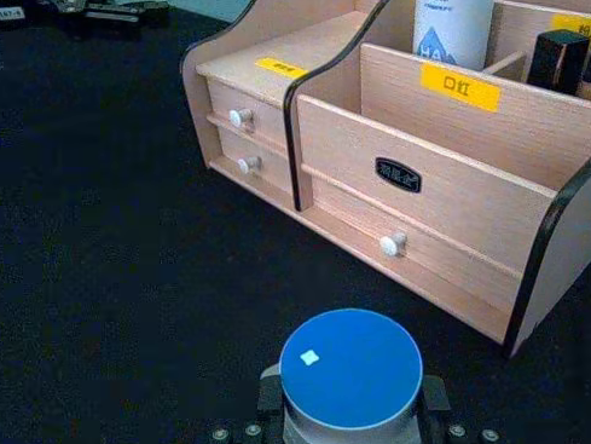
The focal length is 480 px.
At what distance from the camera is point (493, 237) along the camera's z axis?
0.22m

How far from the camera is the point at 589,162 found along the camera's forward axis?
187mm

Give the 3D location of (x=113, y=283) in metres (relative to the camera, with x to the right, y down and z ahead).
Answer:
(-0.114, 0.039, 0.305)

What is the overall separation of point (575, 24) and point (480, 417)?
0.21 meters

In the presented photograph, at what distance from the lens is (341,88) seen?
0.31 metres

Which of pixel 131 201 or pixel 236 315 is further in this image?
pixel 131 201

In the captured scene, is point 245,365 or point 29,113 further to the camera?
point 29,113

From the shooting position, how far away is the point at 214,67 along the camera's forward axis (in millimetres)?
352

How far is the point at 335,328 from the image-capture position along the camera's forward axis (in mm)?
159

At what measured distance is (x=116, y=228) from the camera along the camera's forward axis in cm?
34.9

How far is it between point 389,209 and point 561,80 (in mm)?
111

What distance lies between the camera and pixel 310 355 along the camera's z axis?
0.504ft

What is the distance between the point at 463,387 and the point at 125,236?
24.3 cm

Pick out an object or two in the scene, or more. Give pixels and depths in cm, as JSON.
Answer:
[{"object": "facial cleanser", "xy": [455, 3], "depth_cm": 25.7}, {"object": "tiered storage box", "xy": [452, 184], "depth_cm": 22.2}, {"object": "blue-lidded watermelon frost", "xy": [349, 390], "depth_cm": 14.5}, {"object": "table", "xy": [92, 258], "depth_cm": 32.6}]

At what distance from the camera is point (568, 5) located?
11.74 inches

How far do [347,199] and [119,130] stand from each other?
0.906ft

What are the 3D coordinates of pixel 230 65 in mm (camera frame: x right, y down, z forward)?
(-46, -111, 349)

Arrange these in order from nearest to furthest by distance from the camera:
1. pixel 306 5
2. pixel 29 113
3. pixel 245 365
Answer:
pixel 245 365 < pixel 306 5 < pixel 29 113
